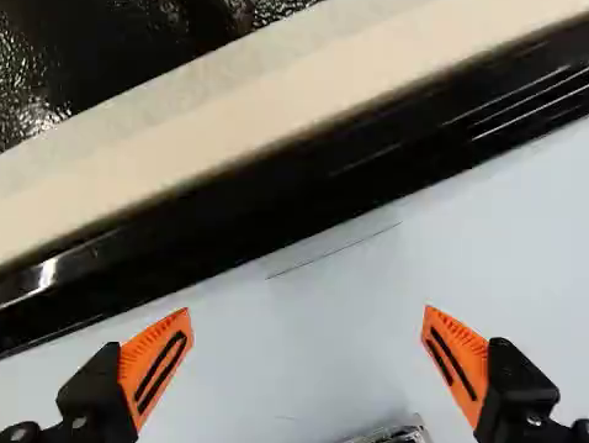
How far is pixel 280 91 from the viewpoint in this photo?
135mm

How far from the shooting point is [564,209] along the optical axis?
2.810 feet

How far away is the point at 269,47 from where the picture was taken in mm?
138

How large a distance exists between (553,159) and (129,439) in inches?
45.98

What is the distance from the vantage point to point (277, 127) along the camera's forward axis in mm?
133

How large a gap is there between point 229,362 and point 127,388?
872mm

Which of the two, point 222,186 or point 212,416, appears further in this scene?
point 212,416

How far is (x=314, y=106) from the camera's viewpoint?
0.133m

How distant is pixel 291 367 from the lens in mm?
870

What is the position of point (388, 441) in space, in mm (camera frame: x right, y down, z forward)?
(265, 617, 757)

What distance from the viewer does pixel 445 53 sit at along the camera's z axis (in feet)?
0.425

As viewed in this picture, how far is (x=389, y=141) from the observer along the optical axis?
0.137 m

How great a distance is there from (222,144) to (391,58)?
0.269 feet

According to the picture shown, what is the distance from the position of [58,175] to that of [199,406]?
3.196 ft

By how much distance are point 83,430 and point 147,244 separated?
0.078 meters

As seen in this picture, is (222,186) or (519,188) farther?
(519,188)

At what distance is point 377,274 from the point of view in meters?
0.874

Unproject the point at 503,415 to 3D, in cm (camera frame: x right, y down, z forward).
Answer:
(7.9, 7.3, 10.0)

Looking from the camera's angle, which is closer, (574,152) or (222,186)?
(222,186)

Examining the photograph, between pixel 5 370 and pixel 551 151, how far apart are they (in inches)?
75.28

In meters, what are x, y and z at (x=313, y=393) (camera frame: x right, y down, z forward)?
(0.058, 0.527, 0.854)
